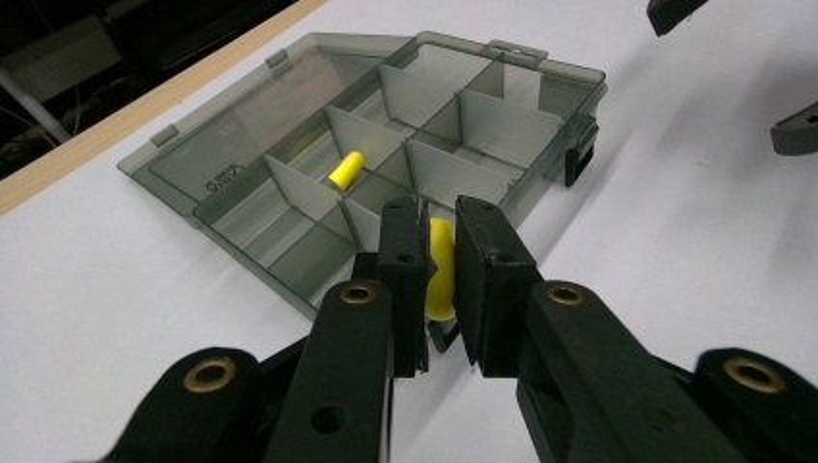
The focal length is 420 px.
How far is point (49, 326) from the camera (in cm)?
23.4
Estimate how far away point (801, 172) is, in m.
0.22
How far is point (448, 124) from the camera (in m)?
0.24
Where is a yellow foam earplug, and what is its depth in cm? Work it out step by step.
Position in the image: (440, 245)
Endpoints: (440, 218), (440, 321)
Apparent size = 321 - 218 = 103 px
True size ≈ 2.4 cm
Distance = focal length · true size / apparent size = 420 · 2.4 / 103 = 9.8 cm
